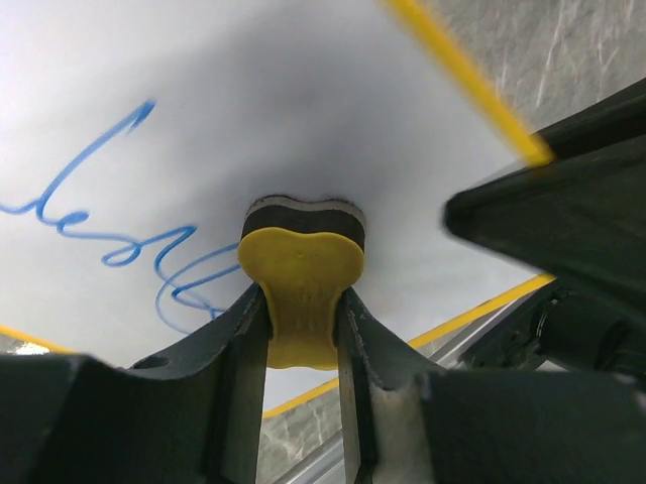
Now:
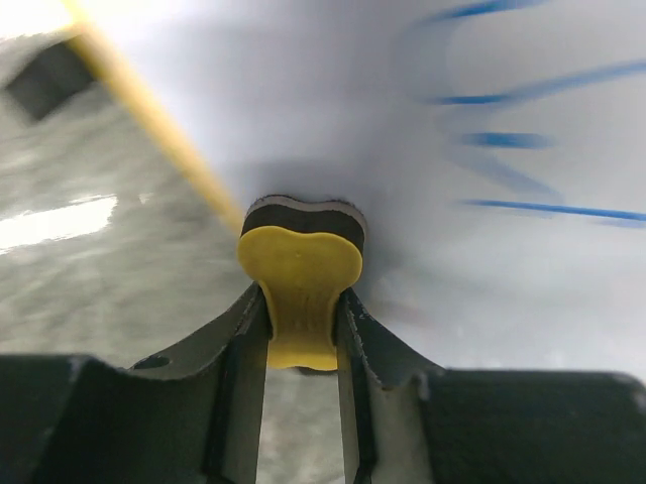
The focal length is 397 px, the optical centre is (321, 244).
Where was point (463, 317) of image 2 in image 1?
hidden
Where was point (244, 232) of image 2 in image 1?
moved
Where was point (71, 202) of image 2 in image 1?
out of view
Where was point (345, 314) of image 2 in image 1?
on the gripper
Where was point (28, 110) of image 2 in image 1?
out of view
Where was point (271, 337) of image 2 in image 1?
on the gripper
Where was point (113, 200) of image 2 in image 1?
out of view
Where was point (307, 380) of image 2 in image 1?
hidden
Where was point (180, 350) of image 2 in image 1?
on the gripper
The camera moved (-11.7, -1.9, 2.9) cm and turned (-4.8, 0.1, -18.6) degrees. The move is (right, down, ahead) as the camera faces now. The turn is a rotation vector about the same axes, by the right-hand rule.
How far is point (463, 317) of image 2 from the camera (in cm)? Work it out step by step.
Match in image 1: hidden, so can't triangulate
Estimated depth ≈ 15.5 cm
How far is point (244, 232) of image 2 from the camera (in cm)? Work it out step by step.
Match in image 1: it moved, so can't triangulate
Estimated depth ≈ 11.8 cm
